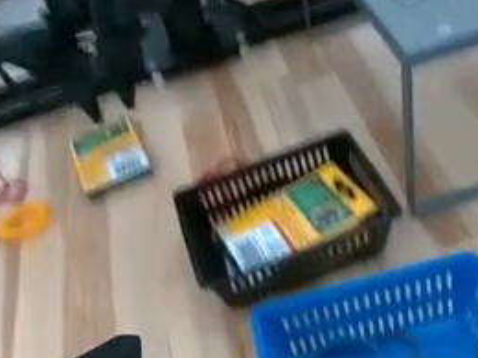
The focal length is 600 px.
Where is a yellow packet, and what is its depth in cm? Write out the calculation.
Position in the image: (320, 206)
Endpoints: (231, 258), (356, 185)
Span in the image = sqrt((356 - 231)^2 + (258 - 185)^2) = 145 px
Physical span ≈ 11.8 cm
Distance = focal length * physical span / span in the image = 600 * 11.8 / 145 = 48.8 cm
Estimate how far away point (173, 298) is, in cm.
49.1
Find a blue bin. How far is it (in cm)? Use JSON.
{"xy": [431, 300], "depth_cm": 40.6}
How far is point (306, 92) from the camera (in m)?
0.633
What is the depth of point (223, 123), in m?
0.631
